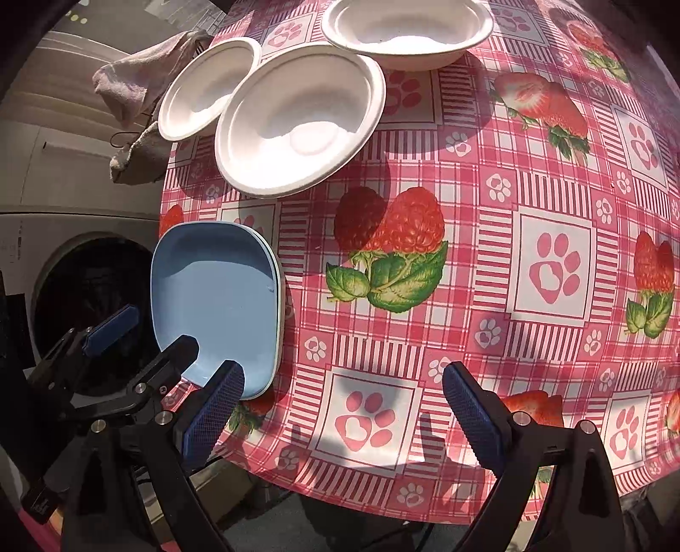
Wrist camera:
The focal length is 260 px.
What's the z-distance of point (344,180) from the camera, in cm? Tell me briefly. The distance between the lens and point (344,180) is 15.3 cm.
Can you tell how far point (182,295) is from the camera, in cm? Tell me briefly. The distance between the lens and point (182,295) is 19.4 cm.
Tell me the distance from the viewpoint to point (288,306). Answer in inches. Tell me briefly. From where the picture was taken, point (288,306) is about 6.9 in away.
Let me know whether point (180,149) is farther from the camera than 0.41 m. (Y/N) N
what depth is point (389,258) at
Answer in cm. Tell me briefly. From where the picture was taken, point (389,258) is about 15.1 cm away.
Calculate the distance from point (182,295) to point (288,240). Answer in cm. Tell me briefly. The actual distance between point (182,295) and point (288,240) is close to 11.1 cm.
